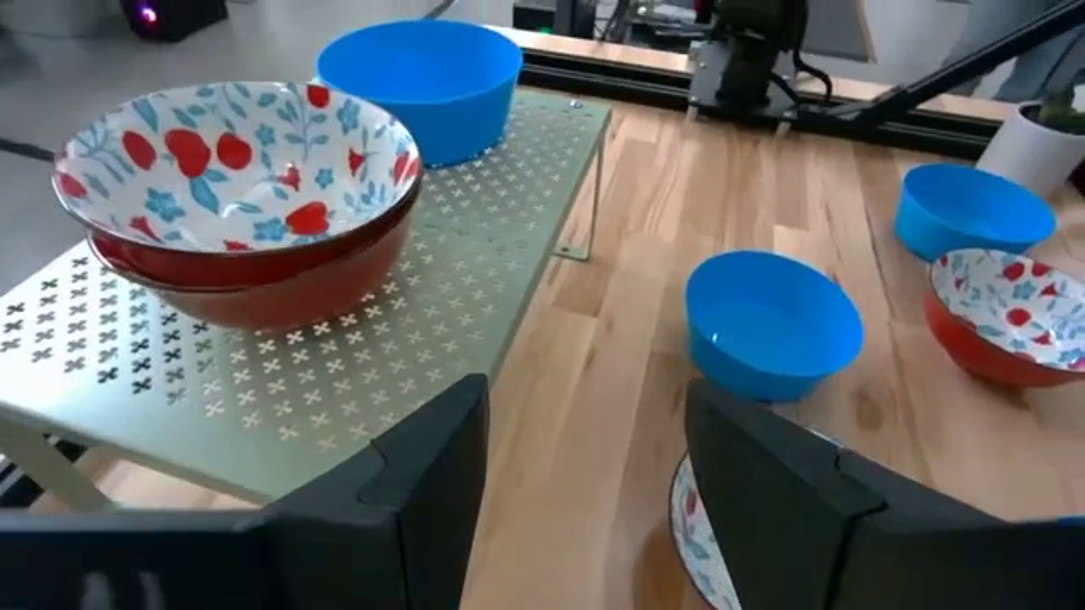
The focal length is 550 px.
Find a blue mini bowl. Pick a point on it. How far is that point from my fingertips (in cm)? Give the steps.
Where the fingertips would meet: pixel (597, 406), depth ≈ 11.0 cm
Blue mini bowl: pixel (967, 209), depth ≈ 53.2 cm
Ahead = object depth - fingertip depth = 53.2 - 11.0 = 42.2 cm
Right of the fingertips ≈ 40.2 cm
Down from the fingertips ≈ -11.8 cm
Distance = sqrt(ahead^2 + right^2 + down^2) = sqrt(42.2^2 + 40.2^2 + (-11.8)^2) = 59.5 cm
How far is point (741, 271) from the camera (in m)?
0.428
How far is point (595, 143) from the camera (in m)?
0.357
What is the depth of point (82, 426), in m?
0.198
